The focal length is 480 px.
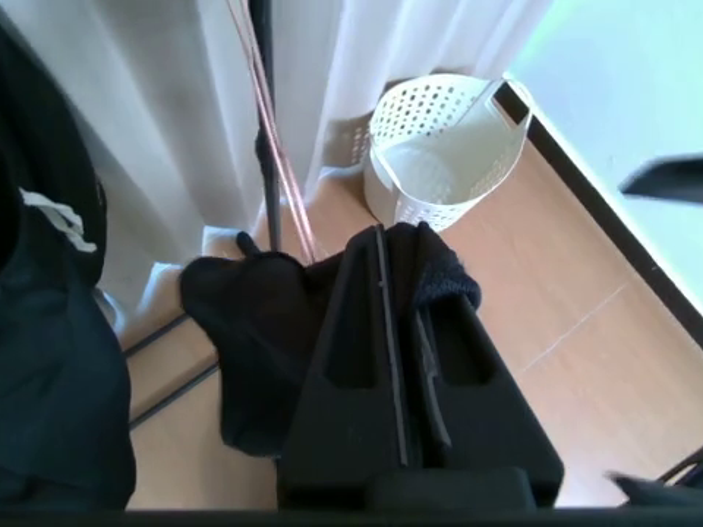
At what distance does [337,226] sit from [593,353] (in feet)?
2.823

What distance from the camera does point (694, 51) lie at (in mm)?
1099

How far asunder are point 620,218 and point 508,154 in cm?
50.6

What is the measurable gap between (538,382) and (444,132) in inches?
31.61

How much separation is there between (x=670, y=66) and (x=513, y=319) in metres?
0.767

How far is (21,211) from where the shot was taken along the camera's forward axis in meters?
0.349

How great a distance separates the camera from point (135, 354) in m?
1.283

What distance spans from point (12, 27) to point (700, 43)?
1313mm

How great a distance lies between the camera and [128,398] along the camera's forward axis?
0.681 m

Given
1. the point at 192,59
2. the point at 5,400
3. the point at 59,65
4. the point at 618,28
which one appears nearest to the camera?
the point at 5,400

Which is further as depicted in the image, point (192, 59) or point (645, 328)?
point (645, 328)

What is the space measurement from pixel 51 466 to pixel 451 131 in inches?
51.96

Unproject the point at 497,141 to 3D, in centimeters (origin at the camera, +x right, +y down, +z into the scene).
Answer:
(41.3, -34.8, 136.0)

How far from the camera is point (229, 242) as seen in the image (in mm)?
1406

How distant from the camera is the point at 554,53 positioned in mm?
1399

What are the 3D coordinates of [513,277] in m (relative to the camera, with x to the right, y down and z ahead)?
(0.502, 0.042, 1.490)

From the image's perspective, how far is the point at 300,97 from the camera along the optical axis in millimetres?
1003

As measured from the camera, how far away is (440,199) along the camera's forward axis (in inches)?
60.22

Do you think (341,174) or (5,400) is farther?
(341,174)

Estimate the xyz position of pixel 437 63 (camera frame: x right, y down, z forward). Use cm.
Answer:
(22.8, -53.2, 127.4)

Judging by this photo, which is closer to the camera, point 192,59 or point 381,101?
point 192,59

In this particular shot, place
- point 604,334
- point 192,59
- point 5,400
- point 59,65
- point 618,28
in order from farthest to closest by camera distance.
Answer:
1. point 604,334
2. point 618,28
3. point 192,59
4. point 59,65
5. point 5,400

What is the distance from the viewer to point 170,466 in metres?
1.215
